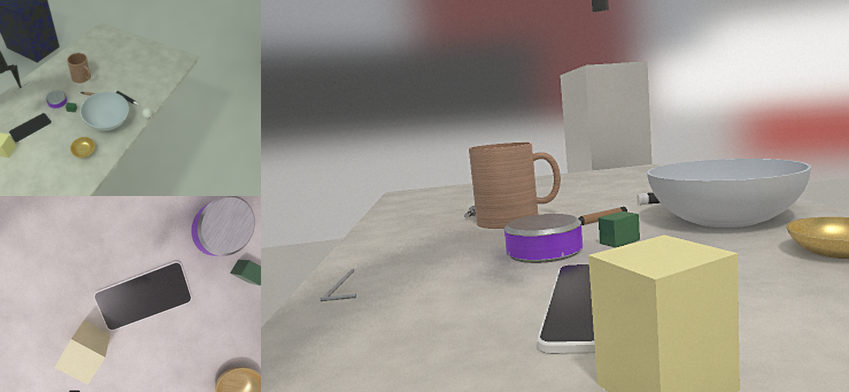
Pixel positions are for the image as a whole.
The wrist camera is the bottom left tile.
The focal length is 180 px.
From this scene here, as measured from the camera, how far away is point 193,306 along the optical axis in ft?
1.062

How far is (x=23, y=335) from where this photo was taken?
1.089ft

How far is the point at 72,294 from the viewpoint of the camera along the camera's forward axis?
0.316m

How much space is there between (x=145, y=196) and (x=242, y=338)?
308 millimetres

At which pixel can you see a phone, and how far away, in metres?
[143, 296], 0.310 metres

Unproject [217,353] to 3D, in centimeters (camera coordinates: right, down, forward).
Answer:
(16.6, 11.5, 34.5)

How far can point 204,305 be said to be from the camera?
12.73 inches

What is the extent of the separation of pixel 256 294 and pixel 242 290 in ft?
0.091

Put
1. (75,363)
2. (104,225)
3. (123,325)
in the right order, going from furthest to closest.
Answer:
1. (123,325)
2. (104,225)
3. (75,363)

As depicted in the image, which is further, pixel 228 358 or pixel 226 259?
pixel 228 358

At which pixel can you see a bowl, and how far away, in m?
[239, 380], 0.354 m

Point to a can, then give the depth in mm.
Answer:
(223,226), 261 mm

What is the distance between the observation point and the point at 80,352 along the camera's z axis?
0.257m

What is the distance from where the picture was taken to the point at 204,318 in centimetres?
32.9

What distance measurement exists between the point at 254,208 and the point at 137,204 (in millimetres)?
190

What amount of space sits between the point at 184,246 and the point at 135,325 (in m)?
0.162

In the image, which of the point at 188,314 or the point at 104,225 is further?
the point at 188,314

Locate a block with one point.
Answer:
[84, 353]

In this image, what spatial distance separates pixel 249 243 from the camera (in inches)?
11.85

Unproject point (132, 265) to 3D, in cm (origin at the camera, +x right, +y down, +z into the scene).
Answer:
(0.4, -4.8, 30.7)

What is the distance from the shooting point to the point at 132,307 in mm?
314
